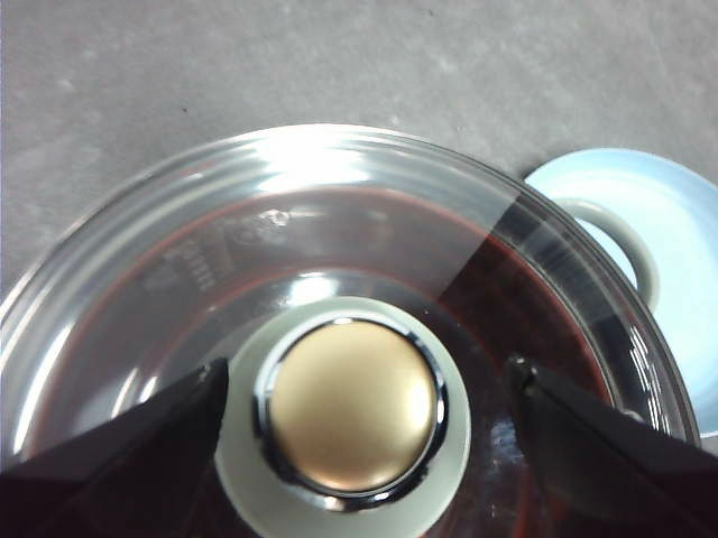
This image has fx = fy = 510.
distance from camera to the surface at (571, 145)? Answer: 0.402 m.
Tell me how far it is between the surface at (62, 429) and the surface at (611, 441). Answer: 0.185 m.
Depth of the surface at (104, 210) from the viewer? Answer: 0.193 m.
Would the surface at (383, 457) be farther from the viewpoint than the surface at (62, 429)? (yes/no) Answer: No.
